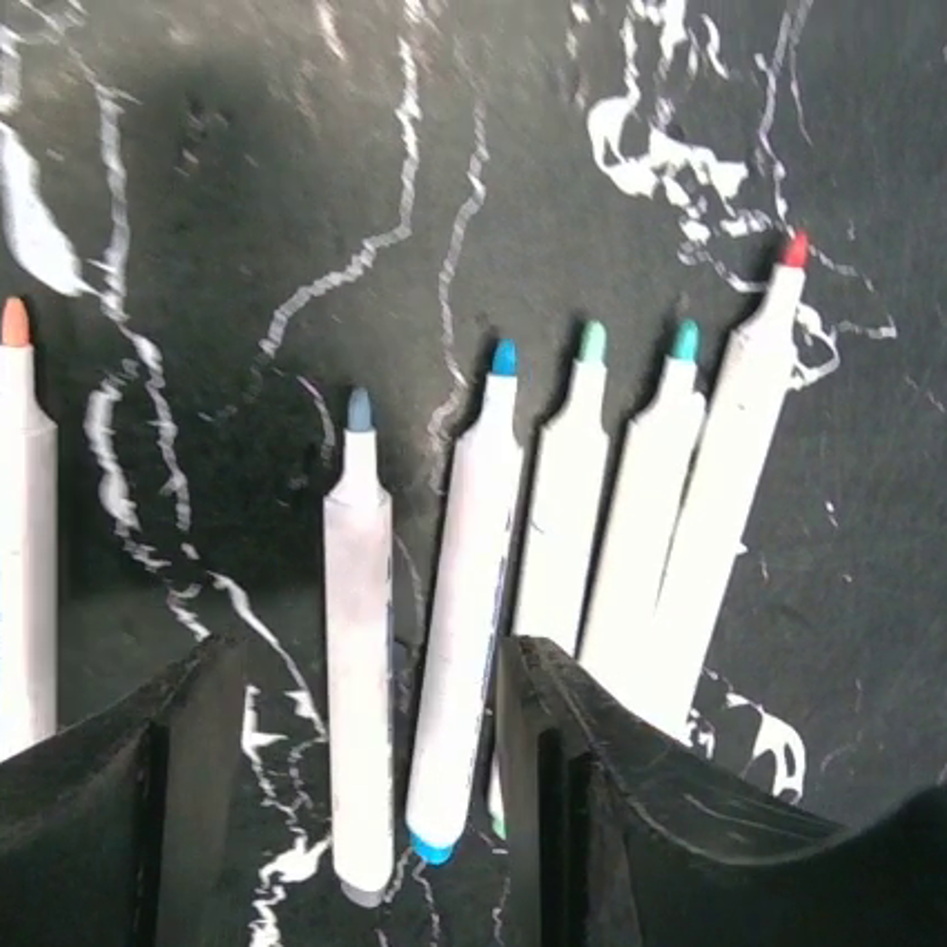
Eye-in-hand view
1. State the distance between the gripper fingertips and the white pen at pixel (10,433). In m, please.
0.070 m
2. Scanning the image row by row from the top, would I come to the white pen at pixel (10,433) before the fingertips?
yes
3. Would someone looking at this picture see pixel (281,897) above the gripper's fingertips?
no
